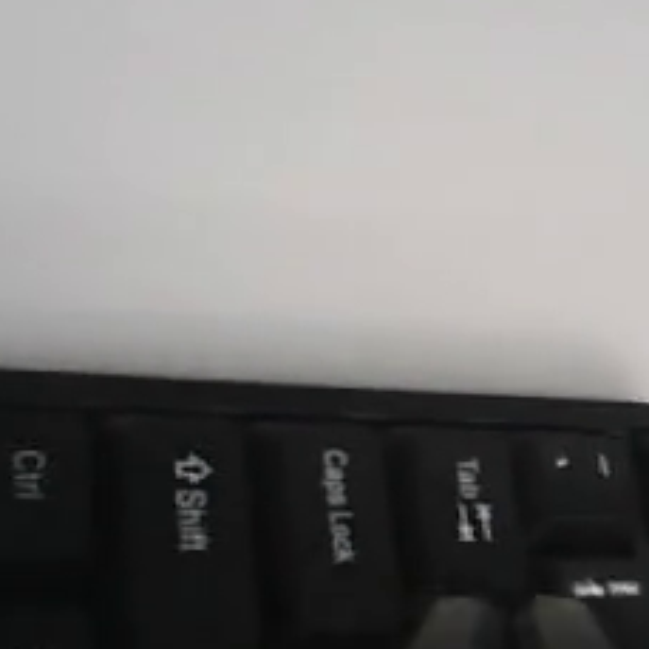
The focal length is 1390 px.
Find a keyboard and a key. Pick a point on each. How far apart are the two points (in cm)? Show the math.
Keyboard: pixel (58, 622), depth ≈ 15.5 cm
Key: pixel (179, 469), depth ≈ 16.9 cm
Offset across the image ≈ 1.9 cm
Depth offset = 16.9 - 15.5 = 1.4 cm
Distance = √(offset across the image² + depth offset²) = √(1.9² + 1.4²) = 2.4 cm
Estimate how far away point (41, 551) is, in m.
0.158
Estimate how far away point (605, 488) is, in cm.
19.7
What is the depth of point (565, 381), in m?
0.232
